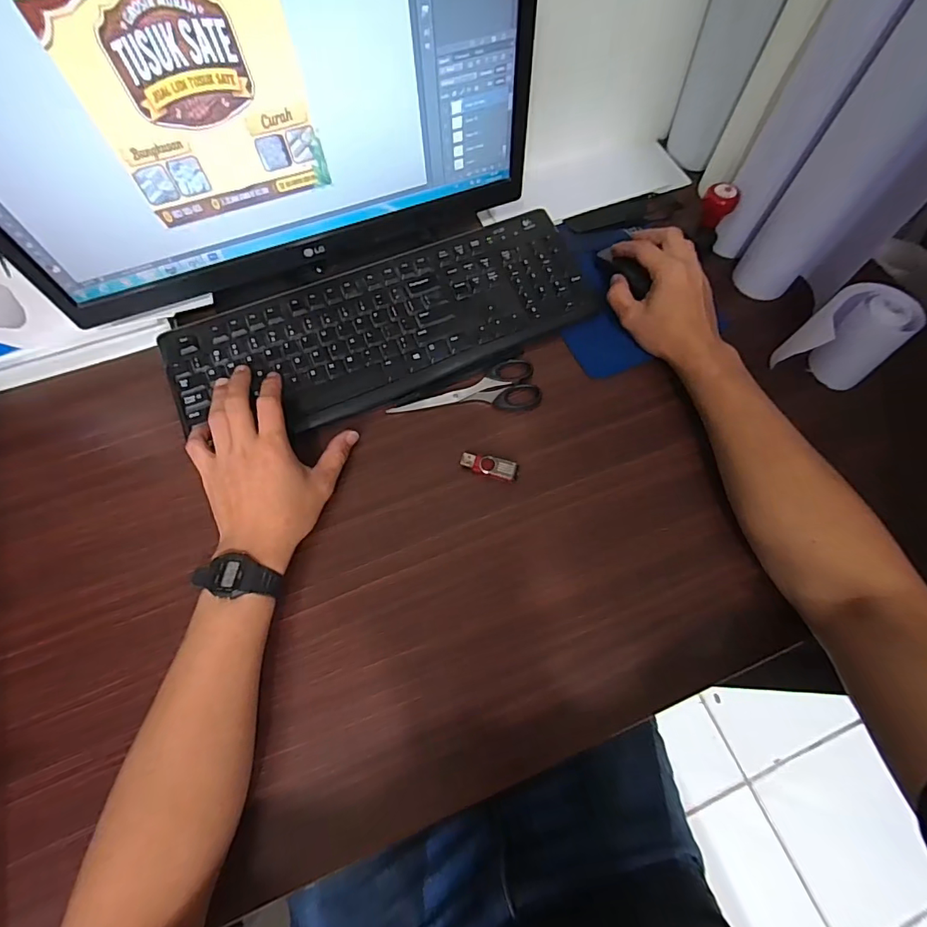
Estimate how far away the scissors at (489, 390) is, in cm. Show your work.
Edges: (388, 409), (537, 405)
Actual span across the line of sight ≈ 15.2 cm
Apparent span = √((537 − 388)² + (409 − 405)²) = 149 px
Focal length ≈ 470 px
Distance from the camera = focal length × actual span / apparent span = 470 × 15.2 / 149 = 47.9 cm
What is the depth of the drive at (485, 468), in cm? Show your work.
Edges: (460, 459), (517, 473)
Actual span across the line of sight ≈ 5.6 cm
Apparent span = √((517 − 460)² + (473 − 459)²) = 59 px
Distance from the camera = focal length × actual span / apparent span = 470 × 5.6 / 59 = 44.6 cm
